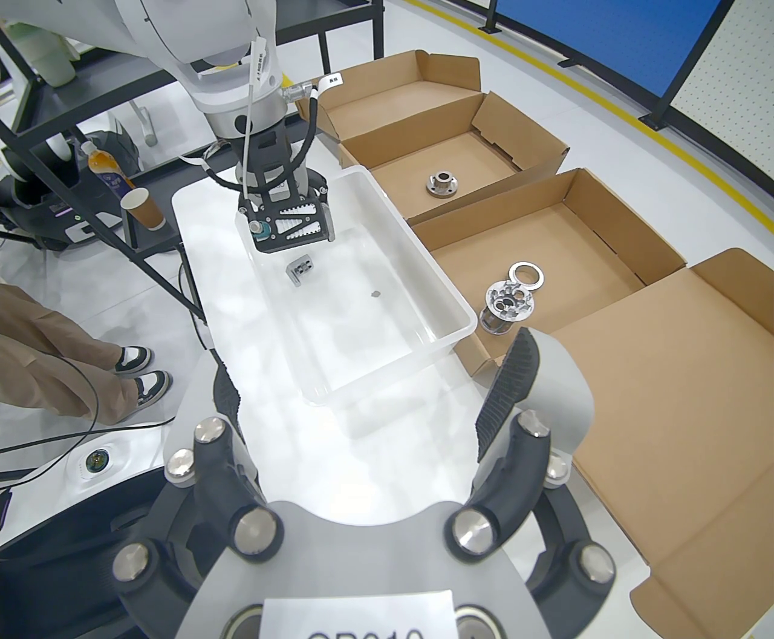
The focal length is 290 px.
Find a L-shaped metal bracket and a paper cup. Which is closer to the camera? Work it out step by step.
L-shaped metal bracket: at (301, 268), depth ≈ 44.6 cm
Paper cup: at (143, 208), depth ≈ 90.2 cm
Depths: 44.6 < 90.2
Closer to the camera: L-shaped metal bracket
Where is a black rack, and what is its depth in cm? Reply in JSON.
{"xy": [91, 86], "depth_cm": 52.9}
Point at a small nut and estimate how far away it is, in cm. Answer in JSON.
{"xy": [374, 293], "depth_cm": 42.5}
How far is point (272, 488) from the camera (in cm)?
31.9
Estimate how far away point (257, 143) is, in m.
0.253
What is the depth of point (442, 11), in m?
2.415
